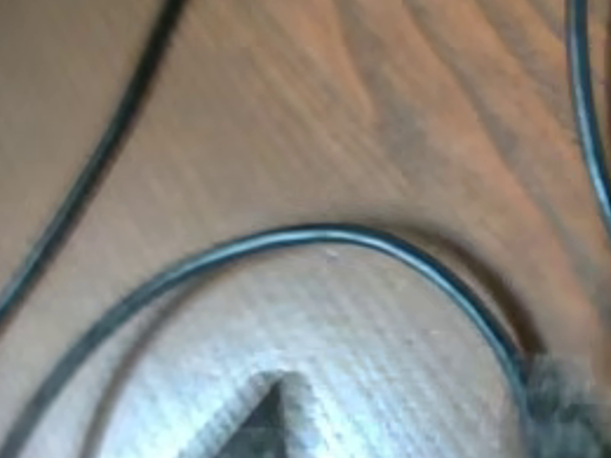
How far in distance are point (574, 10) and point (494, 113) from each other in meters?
0.03

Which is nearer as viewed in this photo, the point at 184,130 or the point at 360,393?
the point at 360,393

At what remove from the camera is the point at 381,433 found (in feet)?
0.55

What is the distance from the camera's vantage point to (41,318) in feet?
0.67

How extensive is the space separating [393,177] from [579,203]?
4.2cm

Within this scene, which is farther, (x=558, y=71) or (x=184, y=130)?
(x=184, y=130)

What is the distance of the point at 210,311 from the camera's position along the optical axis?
18.7cm

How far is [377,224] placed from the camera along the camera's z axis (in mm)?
175

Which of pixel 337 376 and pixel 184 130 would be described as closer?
pixel 337 376

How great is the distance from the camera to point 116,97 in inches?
8.25

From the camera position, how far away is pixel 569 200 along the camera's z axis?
159 millimetres

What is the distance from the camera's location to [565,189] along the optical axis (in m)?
0.16

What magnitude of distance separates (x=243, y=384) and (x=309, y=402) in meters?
0.02

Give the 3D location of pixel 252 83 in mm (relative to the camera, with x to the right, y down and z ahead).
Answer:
(-13, -37, 194)

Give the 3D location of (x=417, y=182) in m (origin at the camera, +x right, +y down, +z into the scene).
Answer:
(0.026, -0.011, 0.173)

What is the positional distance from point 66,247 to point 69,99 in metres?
0.04

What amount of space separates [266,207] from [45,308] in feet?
0.21

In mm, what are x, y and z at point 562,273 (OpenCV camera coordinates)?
(54, 9, 157)

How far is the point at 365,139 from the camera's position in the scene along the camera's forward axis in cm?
17.9

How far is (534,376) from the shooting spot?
156 millimetres
